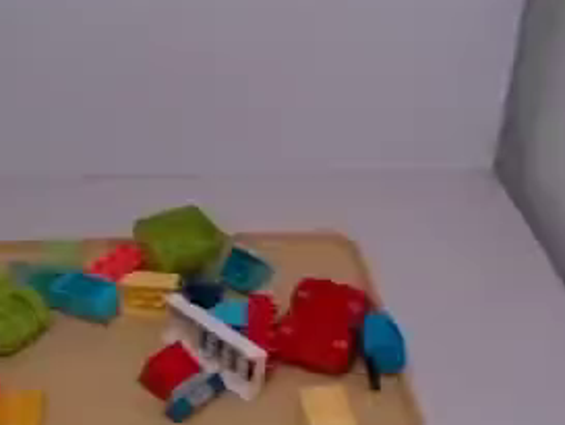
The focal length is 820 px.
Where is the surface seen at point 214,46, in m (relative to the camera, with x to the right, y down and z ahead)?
(-0.070, -0.167, 0.812)

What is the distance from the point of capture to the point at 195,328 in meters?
0.62

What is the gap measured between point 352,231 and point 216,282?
189 mm

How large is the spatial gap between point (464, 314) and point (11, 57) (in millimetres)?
498

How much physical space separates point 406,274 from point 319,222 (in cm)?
10.8

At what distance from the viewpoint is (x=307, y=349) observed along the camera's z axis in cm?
62.9

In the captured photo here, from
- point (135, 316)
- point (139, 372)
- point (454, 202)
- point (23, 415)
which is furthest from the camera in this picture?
point (454, 202)

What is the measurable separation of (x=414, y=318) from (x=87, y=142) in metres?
0.39

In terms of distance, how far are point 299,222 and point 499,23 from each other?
0.927 feet

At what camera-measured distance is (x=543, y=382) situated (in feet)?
2.13

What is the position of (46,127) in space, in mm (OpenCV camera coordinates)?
(-251, -90, 840)

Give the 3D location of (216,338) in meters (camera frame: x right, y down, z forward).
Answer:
(-0.051, 0.094, 0.611)

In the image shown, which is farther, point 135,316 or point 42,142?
point 42,142

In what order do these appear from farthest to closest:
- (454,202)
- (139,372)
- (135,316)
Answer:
(454,202), (135,316), (139,372)

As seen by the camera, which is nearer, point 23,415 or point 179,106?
point 23,415

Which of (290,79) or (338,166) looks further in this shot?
(338,166)

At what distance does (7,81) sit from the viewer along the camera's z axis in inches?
31.84

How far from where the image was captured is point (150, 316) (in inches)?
26.64

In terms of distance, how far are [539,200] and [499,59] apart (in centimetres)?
14.8

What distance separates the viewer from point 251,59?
824 millimetres

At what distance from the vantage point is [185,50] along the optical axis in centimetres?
81.1

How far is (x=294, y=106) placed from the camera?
2.810 ft

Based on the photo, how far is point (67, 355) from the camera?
0.63 m
